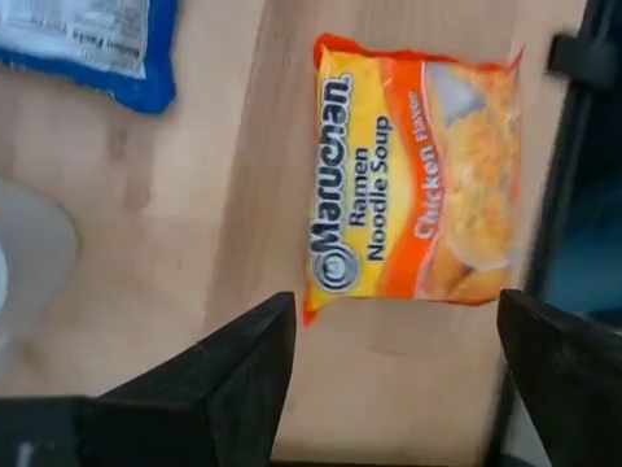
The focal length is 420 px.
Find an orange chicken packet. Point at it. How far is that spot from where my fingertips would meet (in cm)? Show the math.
Where the fingertips would meet: at (397, 311), depth ≈ 11.0 cm
Orange chicken packet: at (414, 182), depth ≈ 20.1 cm
Ahead = object depth − fingertip depth = 20.1 − 11.0 = 9.1 cm
Right of the fingertips ≈ 1.6 cm
Down from the fingertips ≈ -4.5 cm
Straight-line distance = √(ahead² + right² + down²) = √(9.1² + 1.6² + (-4.5)²) = 10.3 cm
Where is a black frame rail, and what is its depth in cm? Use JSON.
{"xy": [563, 195], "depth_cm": 26.8}
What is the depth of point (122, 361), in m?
0.210
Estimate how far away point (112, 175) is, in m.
0.198
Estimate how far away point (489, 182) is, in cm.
21.2
